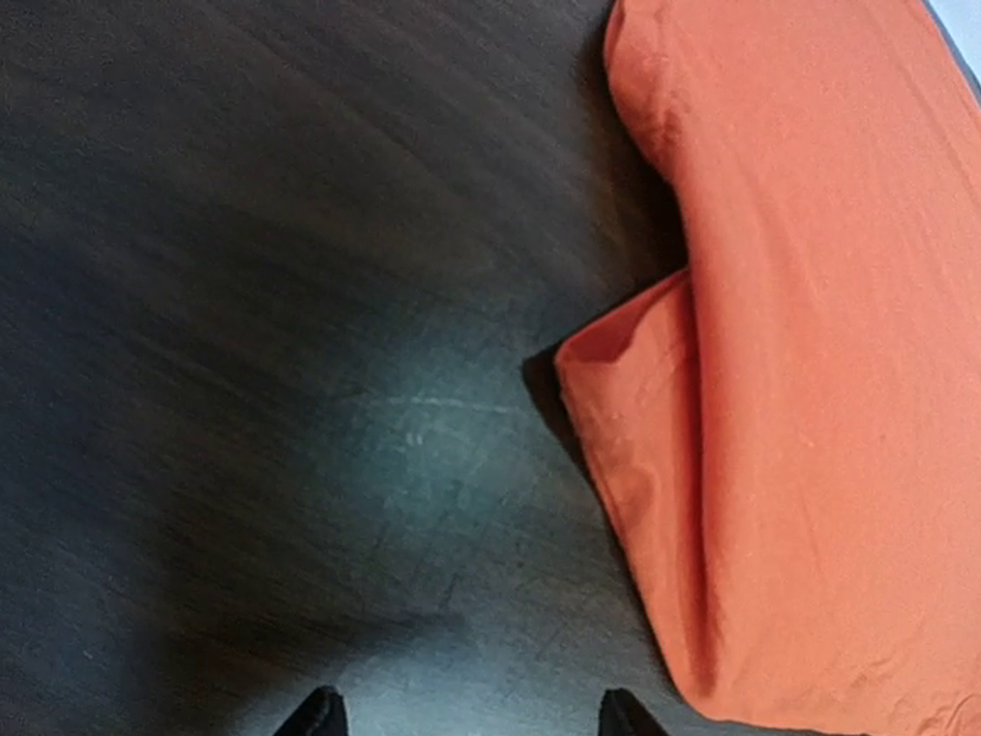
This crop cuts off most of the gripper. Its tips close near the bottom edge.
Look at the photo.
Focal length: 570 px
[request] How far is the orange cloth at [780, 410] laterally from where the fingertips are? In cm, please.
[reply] 9.4cm to the right.
